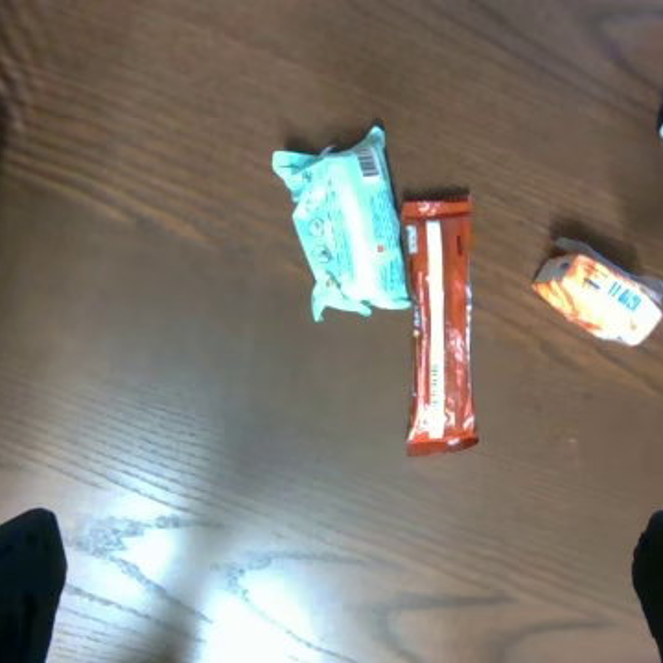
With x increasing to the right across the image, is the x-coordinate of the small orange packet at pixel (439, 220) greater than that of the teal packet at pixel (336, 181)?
Yes
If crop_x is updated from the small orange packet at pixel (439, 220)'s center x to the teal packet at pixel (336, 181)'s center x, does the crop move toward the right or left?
Left
